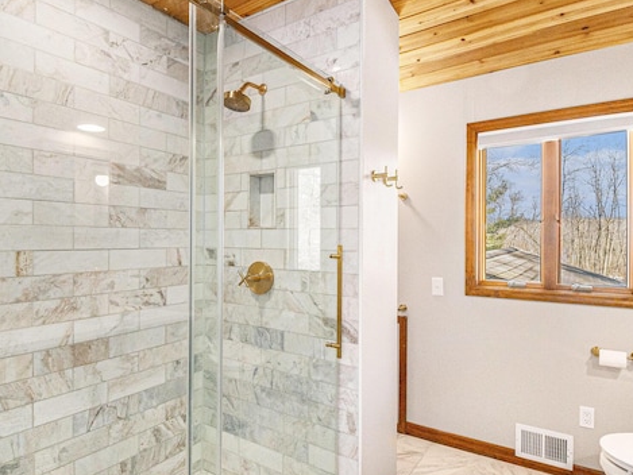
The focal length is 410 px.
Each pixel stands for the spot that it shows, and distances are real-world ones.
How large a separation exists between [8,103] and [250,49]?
0.91m

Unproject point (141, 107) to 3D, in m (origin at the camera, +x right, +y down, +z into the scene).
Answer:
(-0.80, -0.59, 1.93)

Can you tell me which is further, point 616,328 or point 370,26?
point 616,328

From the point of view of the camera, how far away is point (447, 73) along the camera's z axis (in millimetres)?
2613

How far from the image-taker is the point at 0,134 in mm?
1552

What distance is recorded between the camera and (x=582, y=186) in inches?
92.9

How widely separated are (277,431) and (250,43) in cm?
145

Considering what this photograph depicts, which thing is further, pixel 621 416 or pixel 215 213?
pixel 621 416

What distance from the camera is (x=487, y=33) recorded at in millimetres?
2158

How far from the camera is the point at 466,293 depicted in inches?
102

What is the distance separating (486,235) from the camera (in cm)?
264

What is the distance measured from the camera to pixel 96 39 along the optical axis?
1.80 m

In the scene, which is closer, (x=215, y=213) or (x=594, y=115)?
(x=215, y=213)

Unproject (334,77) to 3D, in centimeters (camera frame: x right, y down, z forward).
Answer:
(8, -71, 184)

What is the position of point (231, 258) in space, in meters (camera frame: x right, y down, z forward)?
(-0.27, 0.07, 1.34)

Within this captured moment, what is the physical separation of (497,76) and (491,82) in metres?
0.05

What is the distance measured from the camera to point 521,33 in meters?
2.13

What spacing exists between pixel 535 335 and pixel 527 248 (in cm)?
52

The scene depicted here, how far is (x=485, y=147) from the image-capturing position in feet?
8.57

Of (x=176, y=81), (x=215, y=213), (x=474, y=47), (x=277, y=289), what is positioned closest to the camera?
(x=215, y=213)

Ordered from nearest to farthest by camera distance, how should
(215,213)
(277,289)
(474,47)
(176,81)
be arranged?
(215,213)
(277,289)
(176,81)
(474,47)

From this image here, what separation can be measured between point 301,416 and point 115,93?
1609 mm

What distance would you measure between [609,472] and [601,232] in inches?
49.7
